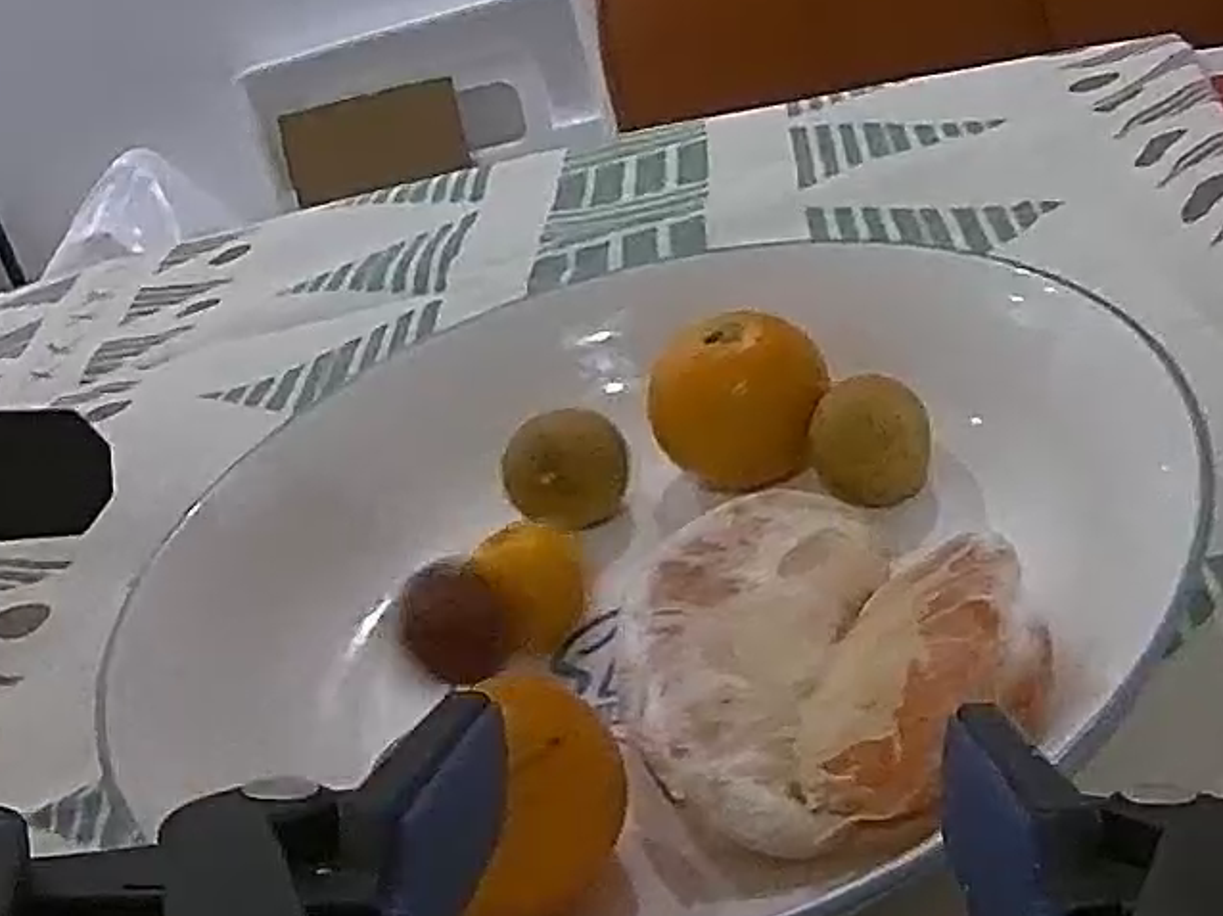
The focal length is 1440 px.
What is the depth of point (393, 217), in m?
0.532
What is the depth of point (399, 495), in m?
0.316
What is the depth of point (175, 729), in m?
0.240
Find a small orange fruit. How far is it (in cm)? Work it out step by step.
Position in the image: (733, 388)
Edge pixels: (707, 485), (758, 312)
Size in the image = √((758 - 707)² + (485 - 312)²) = 180 px
Real size ≈ 3.8 cm
Distance = focal length · real size / size in the image = 1440 · 3.8 / 180 = 30.4 cm
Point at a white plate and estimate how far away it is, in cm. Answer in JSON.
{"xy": [253, 656], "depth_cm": 27.1}
